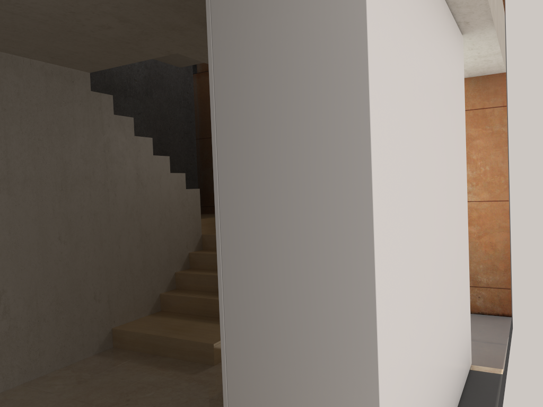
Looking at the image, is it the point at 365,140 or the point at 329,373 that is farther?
the point at 329,373

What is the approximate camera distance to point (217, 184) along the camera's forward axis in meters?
1.73

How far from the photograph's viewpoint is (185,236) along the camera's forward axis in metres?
5.28

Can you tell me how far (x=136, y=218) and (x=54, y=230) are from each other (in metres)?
0.91

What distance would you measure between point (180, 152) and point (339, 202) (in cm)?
521

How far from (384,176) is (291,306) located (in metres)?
0.54

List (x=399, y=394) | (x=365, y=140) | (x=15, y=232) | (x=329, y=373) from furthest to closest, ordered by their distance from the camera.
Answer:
(x=15, y=232) → (x=399, y=394) → (x=329, y=373) → (x=365, y=140)

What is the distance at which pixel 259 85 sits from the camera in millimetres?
1629

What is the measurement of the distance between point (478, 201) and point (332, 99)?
4031 millimetres

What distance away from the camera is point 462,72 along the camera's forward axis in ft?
11.3

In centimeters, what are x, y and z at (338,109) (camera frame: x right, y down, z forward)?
(21, -30, 149)

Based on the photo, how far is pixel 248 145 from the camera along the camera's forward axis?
1660mm

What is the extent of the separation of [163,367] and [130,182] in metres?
1.79

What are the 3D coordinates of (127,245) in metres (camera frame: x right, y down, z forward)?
(-1.39, 0.40, 4.52)

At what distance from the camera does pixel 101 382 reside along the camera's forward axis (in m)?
3.53

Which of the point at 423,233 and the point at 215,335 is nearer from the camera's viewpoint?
the point at 423,233

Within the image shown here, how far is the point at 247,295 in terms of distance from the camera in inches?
66.6

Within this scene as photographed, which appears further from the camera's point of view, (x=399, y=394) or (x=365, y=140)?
(x=399, y=394)

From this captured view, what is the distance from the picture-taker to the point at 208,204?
22.0 feet

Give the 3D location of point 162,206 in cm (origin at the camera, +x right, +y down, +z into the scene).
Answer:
(-115, 4, 496)

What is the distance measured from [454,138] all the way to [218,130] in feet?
6.22

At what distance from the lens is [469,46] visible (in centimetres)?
383

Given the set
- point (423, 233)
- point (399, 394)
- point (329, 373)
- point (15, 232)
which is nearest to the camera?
point (329, 373)
